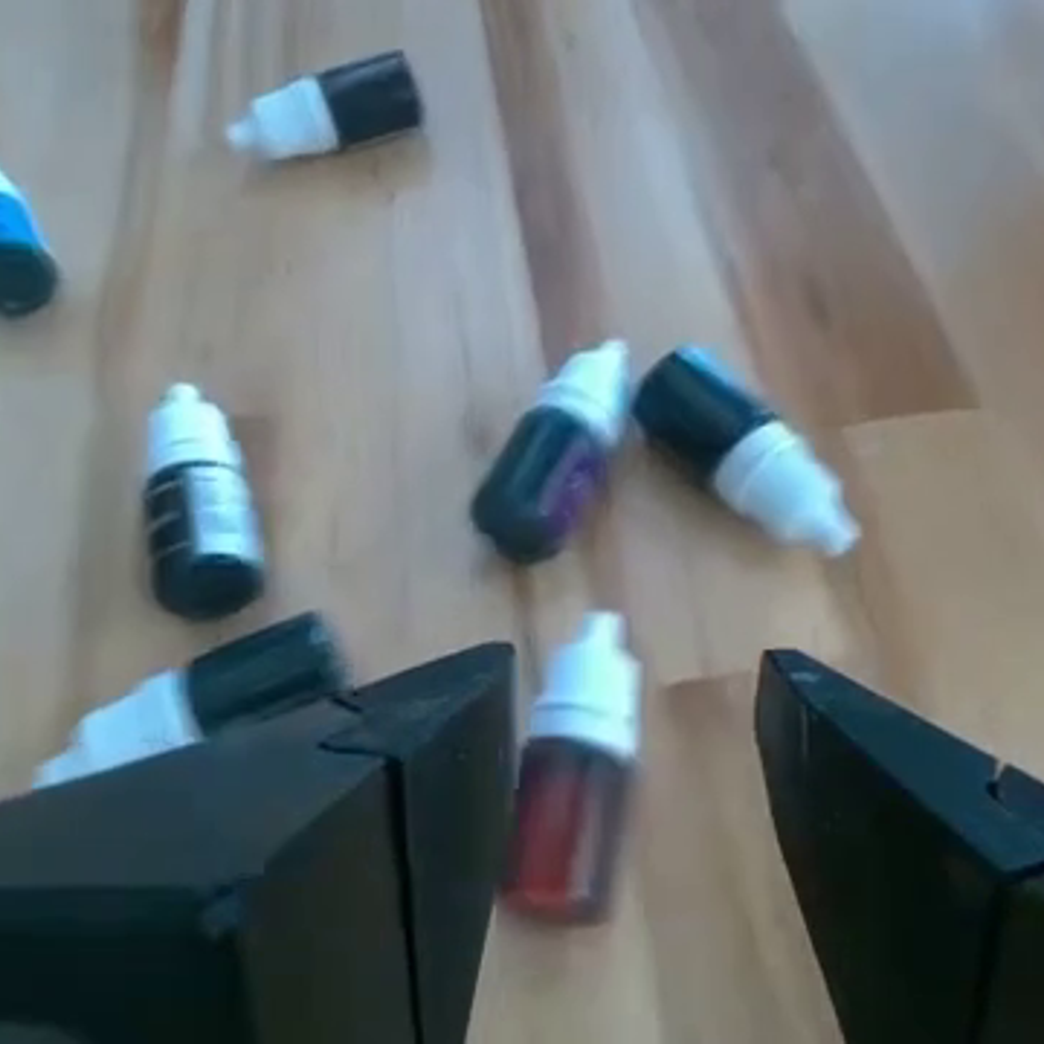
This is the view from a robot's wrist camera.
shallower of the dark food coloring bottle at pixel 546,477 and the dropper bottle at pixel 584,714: the dropper bottle
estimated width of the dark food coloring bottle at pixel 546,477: 0.7 in
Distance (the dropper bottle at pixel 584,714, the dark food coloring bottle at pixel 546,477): 1.8 in
